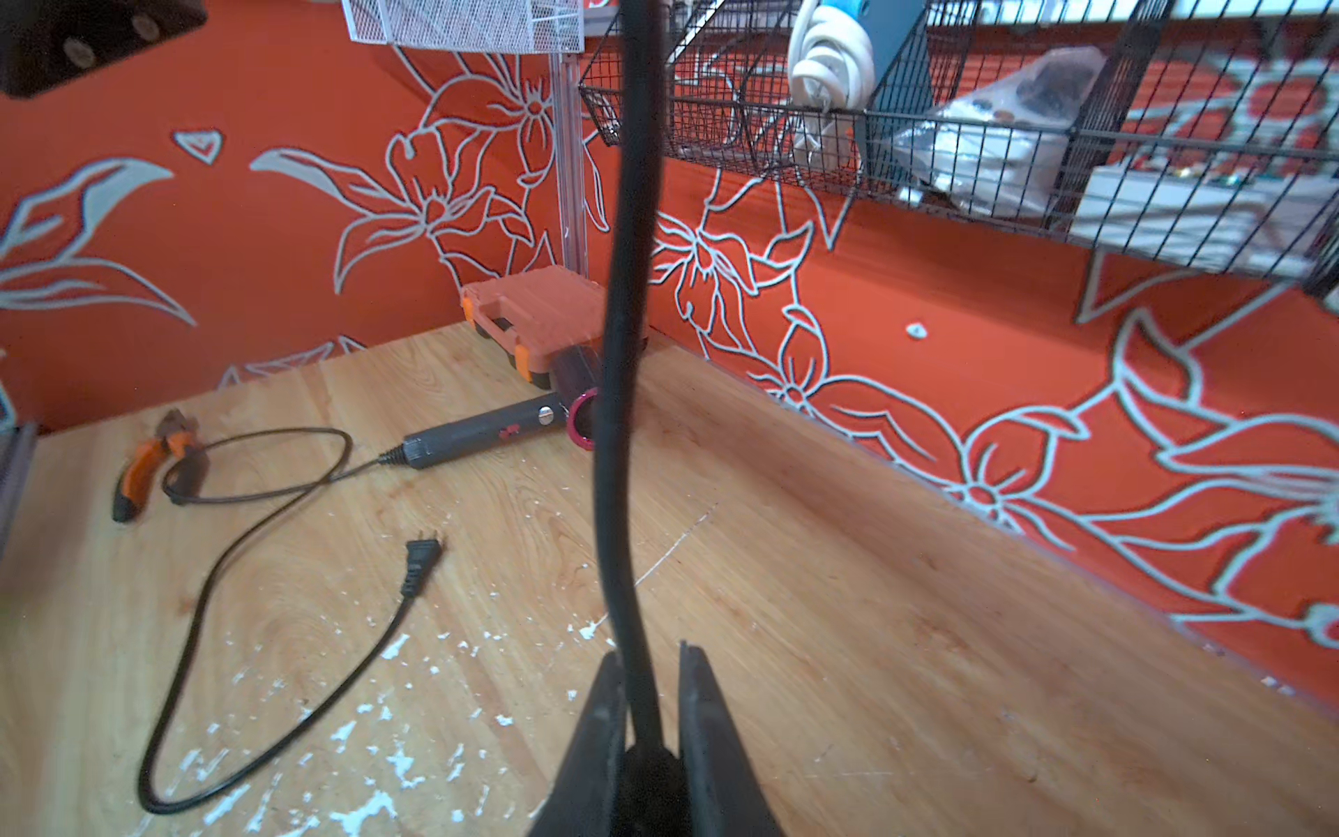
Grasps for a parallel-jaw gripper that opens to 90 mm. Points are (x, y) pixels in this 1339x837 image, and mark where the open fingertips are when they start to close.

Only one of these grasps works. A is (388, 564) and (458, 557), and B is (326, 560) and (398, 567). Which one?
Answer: A

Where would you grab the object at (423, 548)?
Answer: [[393, 576], [446, 570]]

